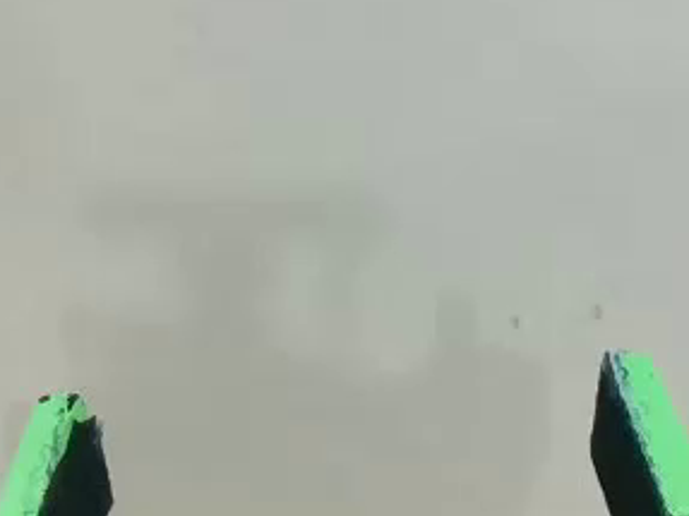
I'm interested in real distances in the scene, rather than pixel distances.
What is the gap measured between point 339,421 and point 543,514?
0.076 m

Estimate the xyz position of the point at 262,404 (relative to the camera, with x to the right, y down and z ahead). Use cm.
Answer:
(-2.5, 4.4, 25.8)

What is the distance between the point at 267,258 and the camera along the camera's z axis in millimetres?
260

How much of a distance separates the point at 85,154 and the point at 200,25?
5.3 cm

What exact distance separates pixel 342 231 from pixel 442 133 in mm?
45

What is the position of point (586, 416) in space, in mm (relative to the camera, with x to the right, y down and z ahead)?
(79, 53, 275)

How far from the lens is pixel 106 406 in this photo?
0.818 ft

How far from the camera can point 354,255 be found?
26.4cm

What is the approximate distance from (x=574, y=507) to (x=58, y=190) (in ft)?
0.632

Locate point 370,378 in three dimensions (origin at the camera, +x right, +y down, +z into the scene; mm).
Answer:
(8, 37, 264)

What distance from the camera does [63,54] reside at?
25.2 cm

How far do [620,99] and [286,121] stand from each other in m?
0.114

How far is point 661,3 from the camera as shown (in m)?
0.287

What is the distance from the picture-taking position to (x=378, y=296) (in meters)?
0.265

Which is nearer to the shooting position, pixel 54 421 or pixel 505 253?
pixel 54 421

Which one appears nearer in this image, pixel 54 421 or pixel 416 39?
pixel 54 421

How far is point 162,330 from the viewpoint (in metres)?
0.254

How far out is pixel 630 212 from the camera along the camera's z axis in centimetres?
28.1

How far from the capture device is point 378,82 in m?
0.268

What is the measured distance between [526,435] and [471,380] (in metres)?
0.027
